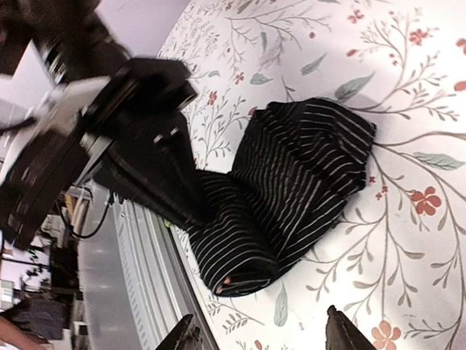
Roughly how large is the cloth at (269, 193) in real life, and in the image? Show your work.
Actual size ≈ 12.9 cm
Edge pixels: (199, 268), (348, 110)
Size in pixels = √((348 - 199)² + (268 - 110)²) = 217 px
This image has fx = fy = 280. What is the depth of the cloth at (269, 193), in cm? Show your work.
Depth = focal length × actual size / size in pixels = 280 × 12.9 / 217 = 16.6 cm
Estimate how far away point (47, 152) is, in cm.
8.6
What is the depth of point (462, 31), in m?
0.114
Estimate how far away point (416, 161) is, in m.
0.129
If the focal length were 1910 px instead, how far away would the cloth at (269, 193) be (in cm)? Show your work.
Depth = focal length × actual size / size in pixels = 1910 × 12.9 / 217 = 113.5 cm
